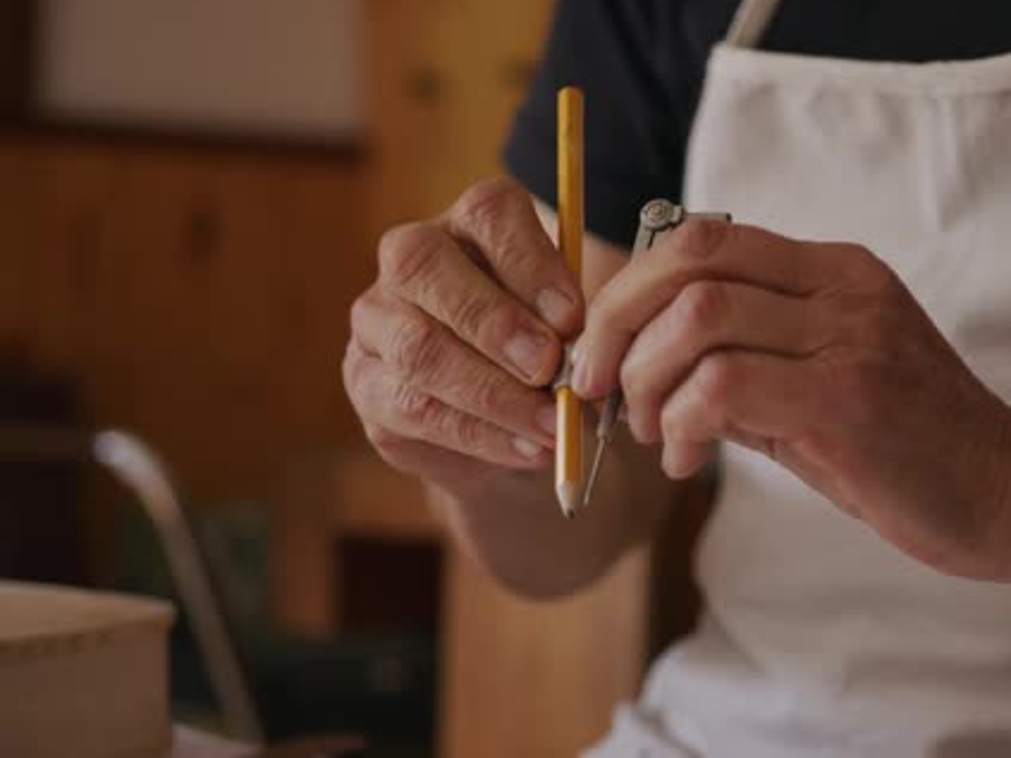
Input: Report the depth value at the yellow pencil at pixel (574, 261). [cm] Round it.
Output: 100 cm
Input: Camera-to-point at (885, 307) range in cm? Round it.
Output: 89 cm
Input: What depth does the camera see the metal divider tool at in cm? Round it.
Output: 96 cm
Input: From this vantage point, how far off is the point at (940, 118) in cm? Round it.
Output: 112 cm
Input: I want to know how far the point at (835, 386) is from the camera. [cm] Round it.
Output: 88 cm
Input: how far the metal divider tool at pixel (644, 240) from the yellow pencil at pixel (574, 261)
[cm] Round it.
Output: 5 cm
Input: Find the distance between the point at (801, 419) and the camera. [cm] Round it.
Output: 88 cm
